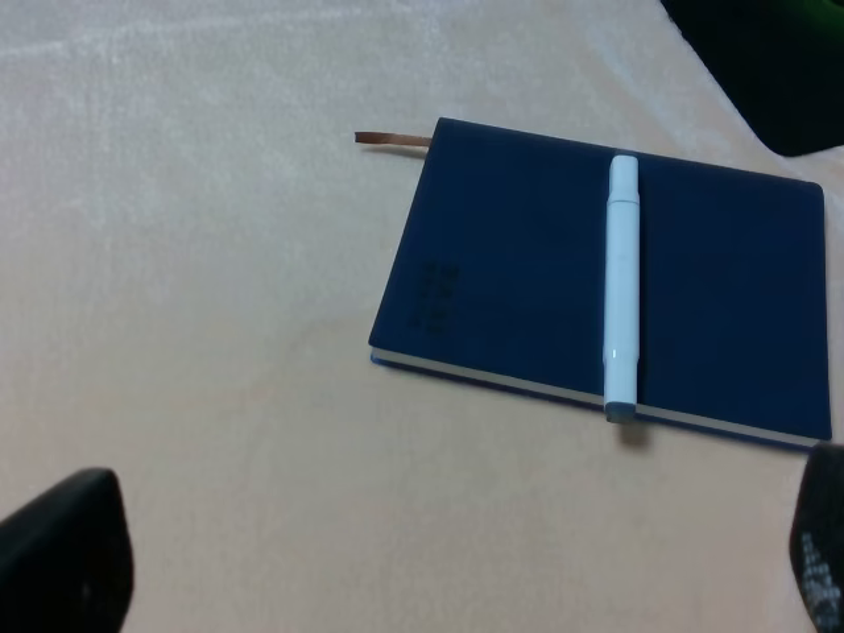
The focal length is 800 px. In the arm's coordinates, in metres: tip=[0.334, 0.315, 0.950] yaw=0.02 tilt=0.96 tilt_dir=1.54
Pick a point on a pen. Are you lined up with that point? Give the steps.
Pen: at (620, 282)
Where the gripper would land if lowered straight down: below the image
Gap right in the image ≈ 0.099 m
Gap up in the image ≈ 0.172 m
Image right, in the arm's axes = (cos(yaw), sin(yaw)) = (cos(0.02), sin(0.02)) = (1.000, 0.020)
Image up, in the arm's axes = (-sin(yaw), cos(yaw)) = (-0.020, 1.000)
Move = gap right * image right + gap up * image up = 0.099 * (1.000, 0.020) + 0.172 * (-0.020, 1.000) = (0.096, 0.174) m
Target = tip + move = (0.334, 0.315) + (0.096, 0.174) = (0.430, 0.489) m
Distance to move = sqrt(0.096^2 + 0.174^2) = 0.199 m
Lined up (within 0.02 m)? 0.199 >= 0.02, so no
